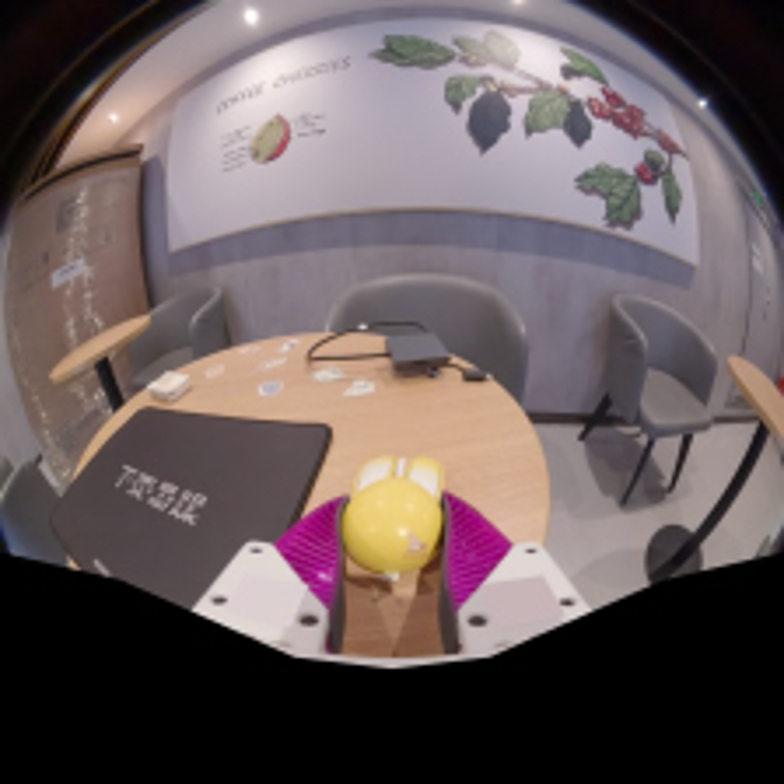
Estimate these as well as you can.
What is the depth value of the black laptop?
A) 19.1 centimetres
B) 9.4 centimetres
A) 19.1 centimetres
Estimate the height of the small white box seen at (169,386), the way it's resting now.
1.8 centimetres.
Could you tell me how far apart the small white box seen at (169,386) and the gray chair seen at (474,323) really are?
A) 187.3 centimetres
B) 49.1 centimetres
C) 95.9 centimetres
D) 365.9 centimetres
C) 95.9 centimetres
